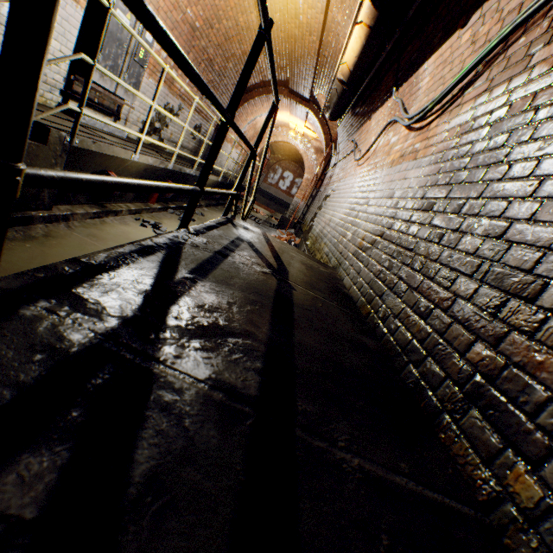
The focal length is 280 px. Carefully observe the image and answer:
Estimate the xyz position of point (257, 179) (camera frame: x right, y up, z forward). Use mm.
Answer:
(-273, 1427, 4059)

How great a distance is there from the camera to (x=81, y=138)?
3.04 m

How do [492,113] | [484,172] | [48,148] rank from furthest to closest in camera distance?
[48,148] > [492,113] > [484,172]

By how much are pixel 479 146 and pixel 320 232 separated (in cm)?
419

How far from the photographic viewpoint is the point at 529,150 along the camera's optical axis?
48.1 inches

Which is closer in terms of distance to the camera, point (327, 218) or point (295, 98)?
point (327, 218)

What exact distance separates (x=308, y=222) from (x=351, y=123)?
298 cm

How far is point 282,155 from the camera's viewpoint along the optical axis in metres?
28.8

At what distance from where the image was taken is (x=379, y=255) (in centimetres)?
226

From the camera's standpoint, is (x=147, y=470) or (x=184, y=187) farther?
(x=184, y=187)

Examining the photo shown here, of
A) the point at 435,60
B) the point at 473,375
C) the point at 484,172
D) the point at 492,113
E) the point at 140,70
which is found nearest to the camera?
the point at 473,375

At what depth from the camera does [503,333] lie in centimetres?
94

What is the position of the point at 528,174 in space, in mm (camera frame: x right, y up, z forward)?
(1061, 431, 1165)

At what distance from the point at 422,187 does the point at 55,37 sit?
4967 millimetres

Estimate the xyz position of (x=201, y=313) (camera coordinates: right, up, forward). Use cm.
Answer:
(-26, -13, 97)

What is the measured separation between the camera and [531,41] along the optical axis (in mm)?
1543

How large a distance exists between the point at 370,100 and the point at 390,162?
10.1ft

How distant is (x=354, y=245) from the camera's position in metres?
3.03

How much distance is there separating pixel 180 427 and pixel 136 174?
5134mm

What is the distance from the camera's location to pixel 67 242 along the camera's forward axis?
292 centimetres

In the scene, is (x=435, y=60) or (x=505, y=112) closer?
(x=505, y=112)

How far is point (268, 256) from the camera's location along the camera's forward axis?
7.42 ft

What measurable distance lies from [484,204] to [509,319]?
2.19 feet
